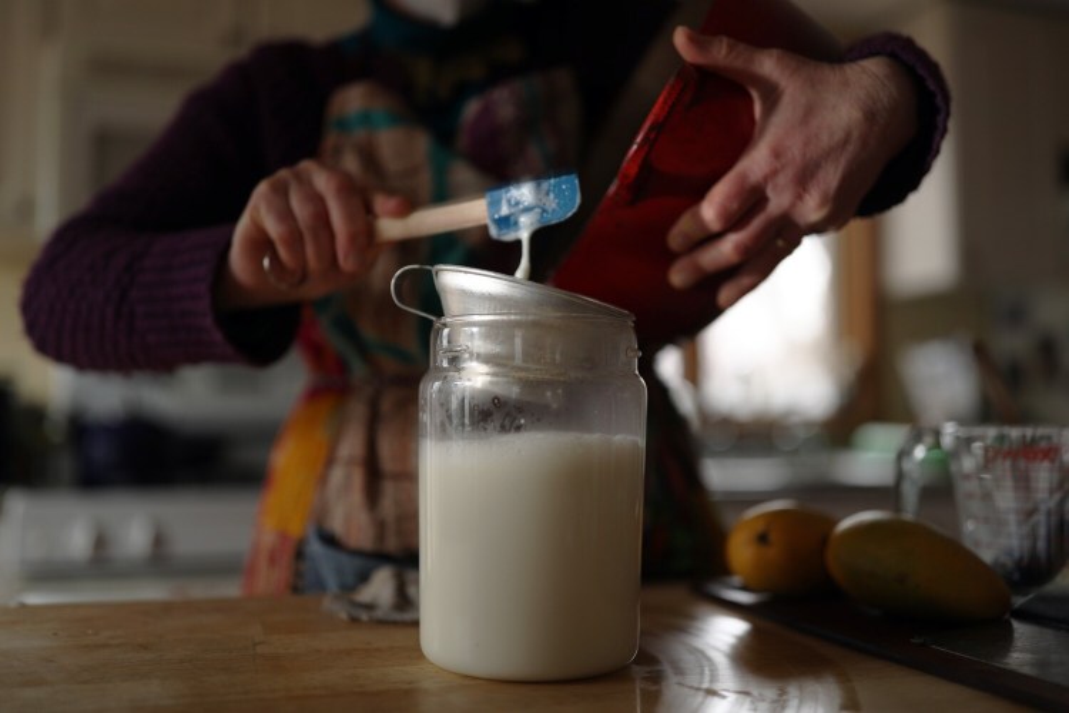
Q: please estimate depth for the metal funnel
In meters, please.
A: 0.772 m
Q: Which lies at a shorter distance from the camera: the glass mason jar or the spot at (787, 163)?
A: the glass mason jar
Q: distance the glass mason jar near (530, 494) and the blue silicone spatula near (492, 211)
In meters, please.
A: 0.174 m
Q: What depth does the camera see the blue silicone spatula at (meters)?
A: 0.839 m
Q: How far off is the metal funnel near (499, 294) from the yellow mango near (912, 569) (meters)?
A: 0.306 m
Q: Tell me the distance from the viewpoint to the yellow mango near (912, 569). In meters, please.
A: 0.867 m
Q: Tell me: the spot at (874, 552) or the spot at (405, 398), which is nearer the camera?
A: the spot at (874, 552)
